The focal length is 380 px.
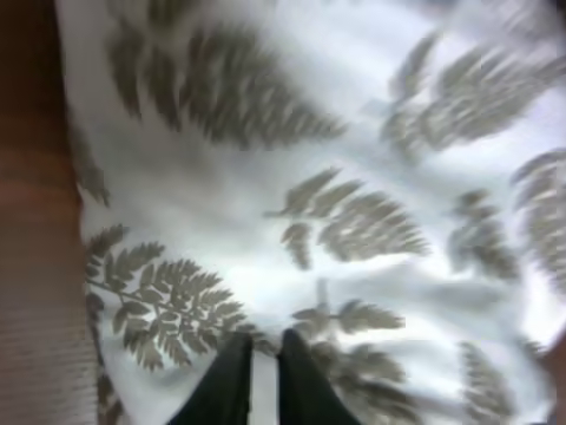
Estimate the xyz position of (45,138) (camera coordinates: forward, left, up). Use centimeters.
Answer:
(16.0, 10.4, 3.2)

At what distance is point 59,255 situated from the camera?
0.543 feet

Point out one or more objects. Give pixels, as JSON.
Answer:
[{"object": "printed fabric", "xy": [350, 177]}]

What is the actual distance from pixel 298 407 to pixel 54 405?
163 mm

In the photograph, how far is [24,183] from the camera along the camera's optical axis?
0.516 feet

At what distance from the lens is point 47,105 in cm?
15.9

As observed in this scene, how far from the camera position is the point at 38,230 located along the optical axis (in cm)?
16.1

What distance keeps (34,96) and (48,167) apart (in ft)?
0.10

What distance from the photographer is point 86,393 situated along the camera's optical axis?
0.17 metres

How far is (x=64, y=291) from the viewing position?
16.7cm

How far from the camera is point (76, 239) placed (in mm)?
168

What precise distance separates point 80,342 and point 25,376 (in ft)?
0.09

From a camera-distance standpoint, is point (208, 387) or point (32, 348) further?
point (32, 348)

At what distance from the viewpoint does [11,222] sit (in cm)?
15.6

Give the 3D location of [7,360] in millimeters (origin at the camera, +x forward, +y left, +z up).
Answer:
(159, 121, -65)

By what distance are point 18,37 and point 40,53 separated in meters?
0.01
